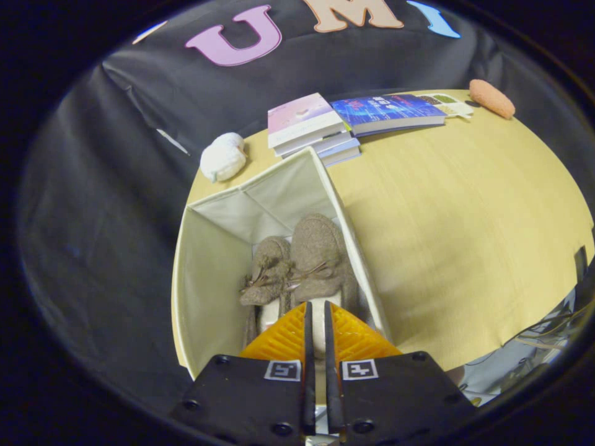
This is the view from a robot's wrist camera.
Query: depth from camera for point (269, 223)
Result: approx. 11.6 inches
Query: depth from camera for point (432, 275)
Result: approx. 9.0 inches
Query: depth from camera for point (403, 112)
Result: approx. 14.0 inches
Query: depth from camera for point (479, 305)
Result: approx. 6.8 inches
